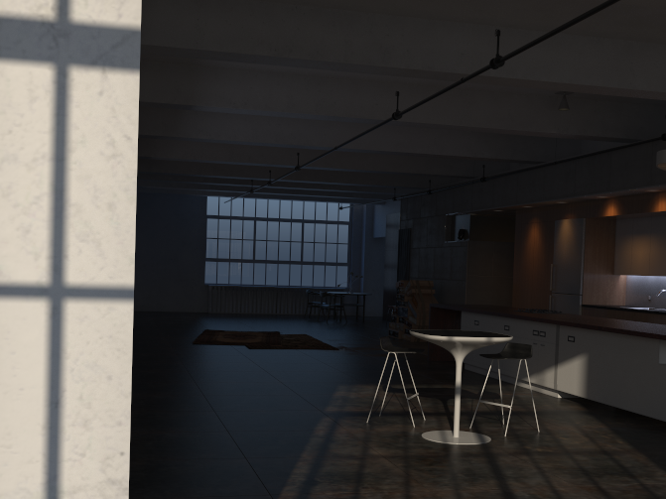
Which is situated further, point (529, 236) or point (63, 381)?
point (529, 236)

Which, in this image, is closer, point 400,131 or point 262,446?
point 262,446

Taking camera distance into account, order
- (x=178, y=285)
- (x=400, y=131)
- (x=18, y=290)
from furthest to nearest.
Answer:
(x=178, y=285), (x=400, y=131), (x=18, y=290)

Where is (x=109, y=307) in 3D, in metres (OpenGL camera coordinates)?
(-0.61, -0.16, -2.40)

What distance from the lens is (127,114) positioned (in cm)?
242

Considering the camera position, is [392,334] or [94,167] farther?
[392,334]

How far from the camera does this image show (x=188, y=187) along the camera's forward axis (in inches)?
921

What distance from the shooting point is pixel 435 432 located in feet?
26.5

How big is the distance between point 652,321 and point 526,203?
360cm

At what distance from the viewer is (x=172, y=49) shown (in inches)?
324

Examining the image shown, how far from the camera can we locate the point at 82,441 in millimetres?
2371

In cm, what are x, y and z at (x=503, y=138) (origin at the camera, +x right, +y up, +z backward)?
(293, 190, -1524)

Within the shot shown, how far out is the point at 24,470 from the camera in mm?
2335

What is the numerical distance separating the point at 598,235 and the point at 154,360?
7327mm

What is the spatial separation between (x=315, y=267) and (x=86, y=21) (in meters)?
25.6

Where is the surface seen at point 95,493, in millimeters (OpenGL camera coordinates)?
(-651, -670, -2378)

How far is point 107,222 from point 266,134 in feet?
39.3

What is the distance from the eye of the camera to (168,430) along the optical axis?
25.5 ft

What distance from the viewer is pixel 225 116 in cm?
1409

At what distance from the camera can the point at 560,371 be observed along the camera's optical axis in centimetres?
1054

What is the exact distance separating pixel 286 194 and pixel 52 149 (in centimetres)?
2200

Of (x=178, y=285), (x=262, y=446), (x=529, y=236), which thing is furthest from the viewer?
(x=178, y=285)

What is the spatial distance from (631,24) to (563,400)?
14.4 ft
